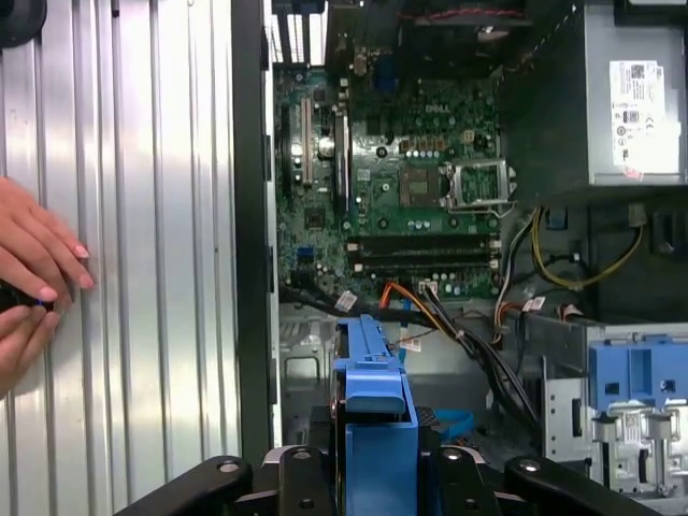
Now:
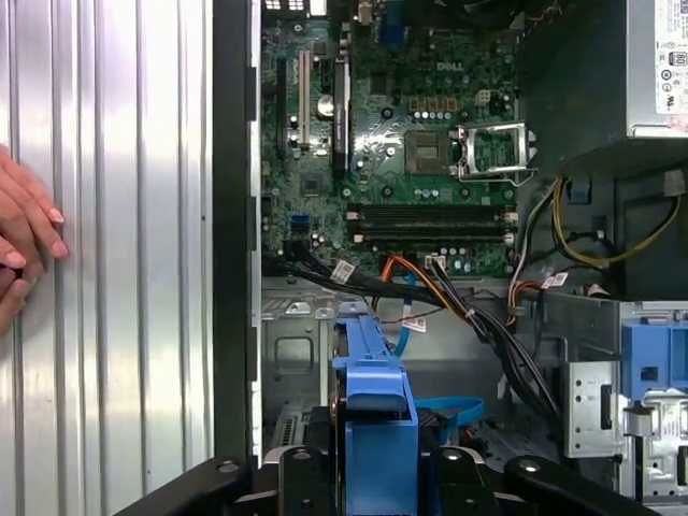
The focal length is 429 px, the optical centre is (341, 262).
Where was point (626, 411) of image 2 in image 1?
[594, 420]
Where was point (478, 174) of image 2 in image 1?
[465, 206]
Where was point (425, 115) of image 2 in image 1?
[415, 154]
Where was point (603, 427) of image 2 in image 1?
[575, 435]
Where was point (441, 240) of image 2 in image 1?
[433, 267]
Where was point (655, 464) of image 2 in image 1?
[620, 466]
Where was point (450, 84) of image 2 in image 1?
[438, 125]
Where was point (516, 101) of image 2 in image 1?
[498, 138]
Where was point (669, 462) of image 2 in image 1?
[632, 464]
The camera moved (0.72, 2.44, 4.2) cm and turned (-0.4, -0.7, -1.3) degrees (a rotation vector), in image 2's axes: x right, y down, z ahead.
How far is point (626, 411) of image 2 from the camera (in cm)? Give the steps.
Same point in image 1: (594, 420)
Lens distortion: small
Without the rotation = (594, 420) rotated by (0.4, 0.7, 1.3) degrees = (597, 424)
Parallax in x = 597 - 626 = -29 px
Pixels from centre = 597 - 341 = 256 px
Depth = (focal length · move right - pixels from centre · move ahead) / parallax = (429 · 0.72 - 256 · 4.2) / (-29) = (308.88 - 1075.2) / (-29) = -766.32 / (-29) = 26.4 cm
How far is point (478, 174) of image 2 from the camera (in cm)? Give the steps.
Same point in image 1: (465, 206)
Lens distortion: small
Without the rotation = (465, 206) rotated by (0.4, 0.7, 1.3) degrees = (472, 206)
Parallax in y = 206 - 174 = 32 px
Pixels from centre = 206 - 262 = -56 px
Depth = (focal length · move down - pixels from centre · move ahead) / parallax = (429 · 2.44 - (-56) · 4.2) / 32 = (1046.76 - (-235.2)) / 32 = 1281.96 / 32 = 40.1 cm
